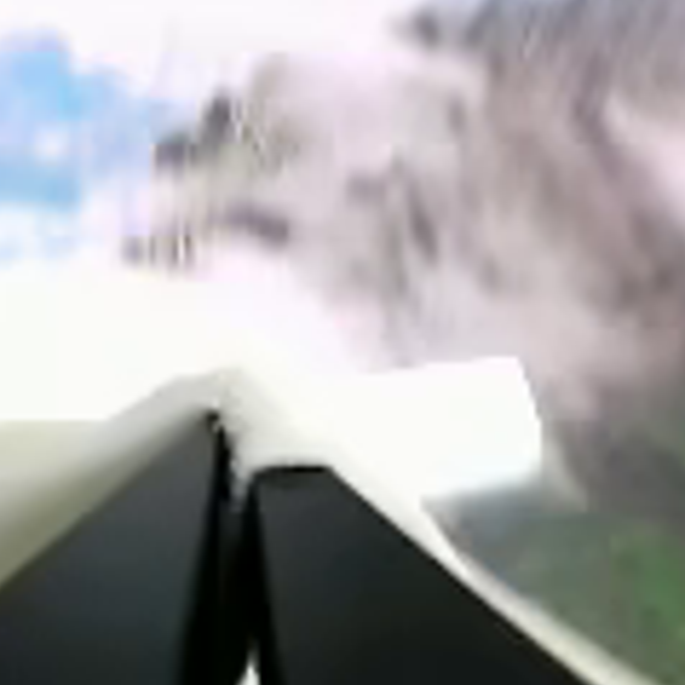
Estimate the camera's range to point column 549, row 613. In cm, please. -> That's 64.0 centimetres.
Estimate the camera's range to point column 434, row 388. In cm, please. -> That's 67.6 centimetres.
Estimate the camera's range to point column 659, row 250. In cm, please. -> That's 74.7 centimetres.
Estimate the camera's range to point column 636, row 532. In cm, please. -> That's 66.8 centimetres.
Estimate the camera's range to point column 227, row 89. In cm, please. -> That's 72.4 centimetres.
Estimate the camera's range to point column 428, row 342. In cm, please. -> That's 69.0 centimetres.
